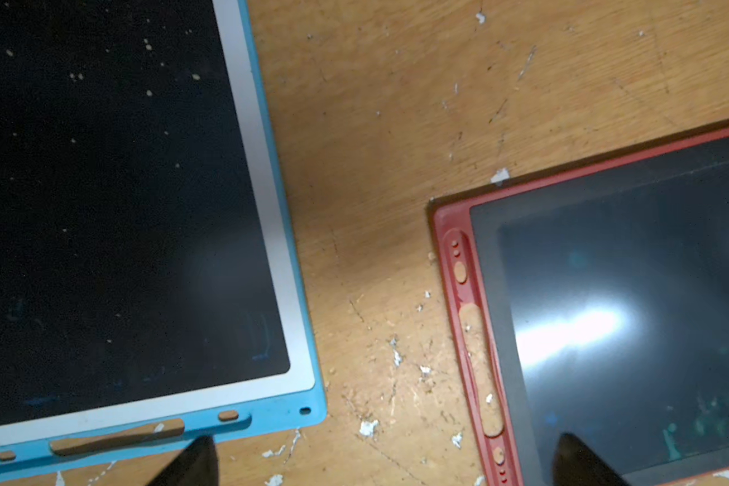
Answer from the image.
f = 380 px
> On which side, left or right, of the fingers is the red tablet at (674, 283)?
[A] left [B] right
[B]
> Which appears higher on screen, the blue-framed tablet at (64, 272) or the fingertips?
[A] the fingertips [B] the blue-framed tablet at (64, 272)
[B]
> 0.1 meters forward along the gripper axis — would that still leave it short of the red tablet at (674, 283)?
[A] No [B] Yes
[A]
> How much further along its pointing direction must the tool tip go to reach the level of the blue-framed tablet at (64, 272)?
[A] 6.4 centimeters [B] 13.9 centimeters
[A]
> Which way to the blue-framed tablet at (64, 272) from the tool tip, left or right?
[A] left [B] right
[A]
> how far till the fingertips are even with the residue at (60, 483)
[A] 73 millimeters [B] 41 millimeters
[B]
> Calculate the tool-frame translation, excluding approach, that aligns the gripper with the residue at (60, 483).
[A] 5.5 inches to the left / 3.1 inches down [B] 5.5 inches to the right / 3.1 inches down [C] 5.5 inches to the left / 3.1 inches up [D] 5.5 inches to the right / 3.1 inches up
[A]
